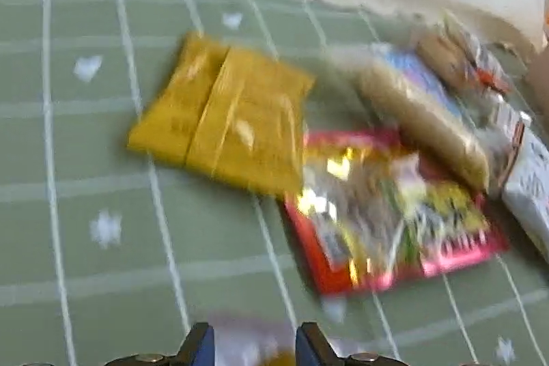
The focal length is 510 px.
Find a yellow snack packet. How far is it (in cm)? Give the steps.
Position in the image: (249, 138)
Edges: (206, 104), (303, 141)
Apparent span = sqrt((303 - 206)^2 + (141 - 104)^2) = 104 px
Physical span ≈ 5.1 cm
Depth = focal length * physical span / apparent span = 510 * 5.1 / 104 = 25.0 cm
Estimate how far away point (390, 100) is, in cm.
28.3
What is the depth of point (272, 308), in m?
0.221
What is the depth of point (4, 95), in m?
0.238
